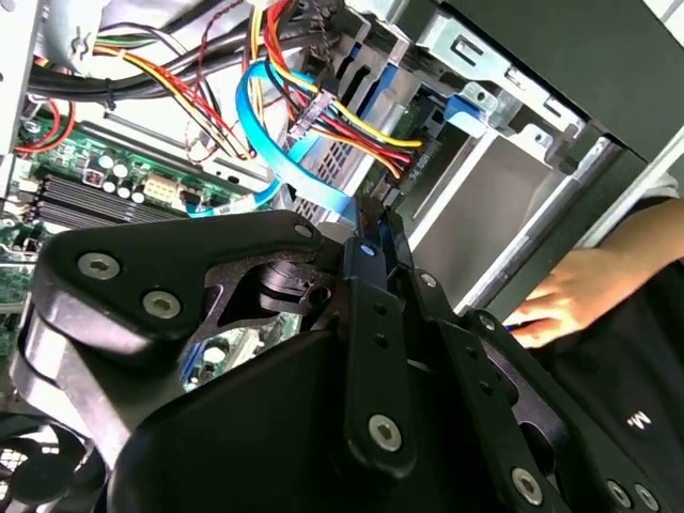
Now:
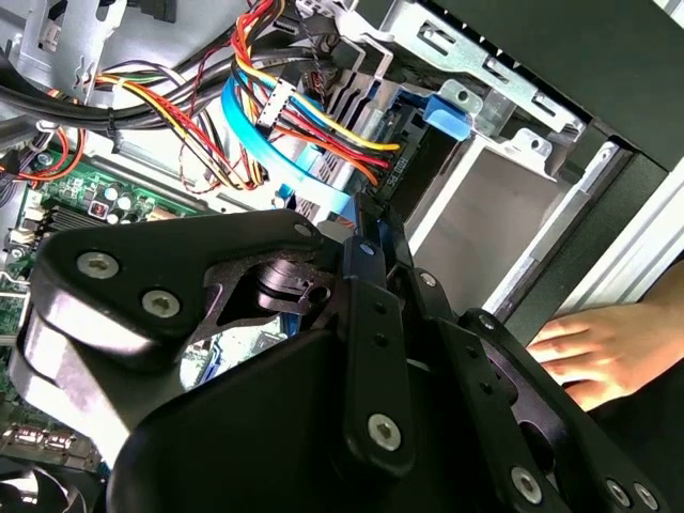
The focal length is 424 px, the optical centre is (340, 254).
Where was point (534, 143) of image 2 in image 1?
[538, 136]
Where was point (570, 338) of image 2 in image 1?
hidden
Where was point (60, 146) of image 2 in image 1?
[50, 114]
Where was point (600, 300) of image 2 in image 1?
hidden
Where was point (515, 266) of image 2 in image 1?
[512, 243]
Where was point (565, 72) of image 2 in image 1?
[576, 81]
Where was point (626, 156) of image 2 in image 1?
[616, 150]
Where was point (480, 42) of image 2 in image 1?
[504, 53]
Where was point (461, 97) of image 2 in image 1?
[479, 98]
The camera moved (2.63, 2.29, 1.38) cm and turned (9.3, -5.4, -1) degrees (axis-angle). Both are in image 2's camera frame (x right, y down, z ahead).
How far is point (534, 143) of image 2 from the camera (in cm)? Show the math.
In image 1: (538, 136)
Lens distortion: small
Without the rotation = (538, 136) rotated by (-9.3, 5.4, 1) degrees = (583, 207)
Disparity in y = 207 - 143 = 64 px
Pixels from centre = 207 - 254 = -47 px
Depth = (focal length * move down - pixels from centre * move ahead) / disparity = (424 * 2.29 - (-47) * 1.38) / 64 = (970.96 - (-64.86)) / 64 = 1035.82 / 64 = 16.2 cm
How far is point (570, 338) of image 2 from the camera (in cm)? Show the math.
In image 1: hidden, so can't triangulate
Depth by eye: about 39.3 cm
